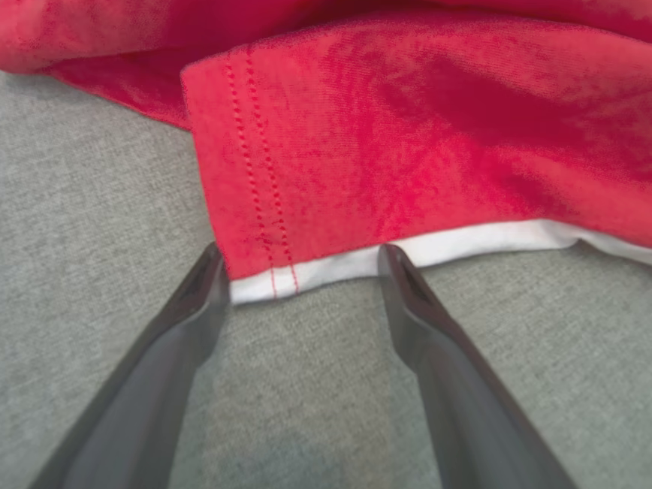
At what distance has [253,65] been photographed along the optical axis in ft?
0.306

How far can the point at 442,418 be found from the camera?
0.233 ft

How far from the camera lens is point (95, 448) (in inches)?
2.11

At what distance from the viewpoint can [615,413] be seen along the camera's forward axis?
119 mm

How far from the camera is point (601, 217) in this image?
121 millimetres

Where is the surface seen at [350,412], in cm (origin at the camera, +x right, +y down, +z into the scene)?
(0.6, 4.4, 9.9)

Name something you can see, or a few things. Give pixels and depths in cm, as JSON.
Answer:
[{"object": "garment", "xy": [451, 127], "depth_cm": 11.4}]

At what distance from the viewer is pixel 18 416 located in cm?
8.1

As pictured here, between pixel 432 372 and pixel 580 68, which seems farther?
pixel 580 68

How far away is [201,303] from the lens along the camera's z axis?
0.079m

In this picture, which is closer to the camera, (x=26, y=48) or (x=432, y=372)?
(x=432, y=372)

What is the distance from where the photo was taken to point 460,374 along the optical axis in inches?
2.78

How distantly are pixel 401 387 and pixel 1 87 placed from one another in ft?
0.543

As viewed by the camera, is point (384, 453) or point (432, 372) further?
point (384, 453)

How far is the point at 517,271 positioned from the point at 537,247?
0.011 m

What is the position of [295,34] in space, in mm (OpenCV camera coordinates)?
(-8, -56, 96)

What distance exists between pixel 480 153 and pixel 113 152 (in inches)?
4.59
